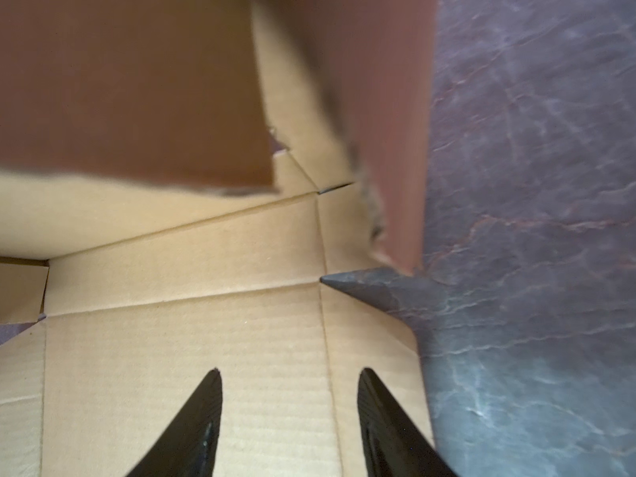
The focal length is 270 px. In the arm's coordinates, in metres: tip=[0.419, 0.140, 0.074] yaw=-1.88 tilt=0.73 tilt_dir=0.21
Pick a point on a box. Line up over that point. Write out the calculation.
Box: at (175, 285)
Spot straight below the gripper: (331, 347)
Offset right in the image ≈ -0.113 m
Offset up in the image ≈ 0.030 m
Image right, in the arm's axes = (cos(yaw), sin(yaw)) = (cos(-1.88), sin(-1.88)) = (-0.304, -0.953)
Image up, in the arm's axes = (-sin(yaw), cos(yaw)) = (0.953, -0.304)
Move = offset right × image right + offset up × image up = -0.113 × (-0.304, -0.953) + 0.030 × (0.953, -0.304) = (0.063, 0.099) m
Target = tip + move = (0.419, 0.140) + (0.063, 0.099) = (0.482, 0.239) m
Distance to move = √(0.063² + 0.099²) = 0.117 m
Already lined up (within 0.02 m)? 0.117 ≥ 0.02, so no
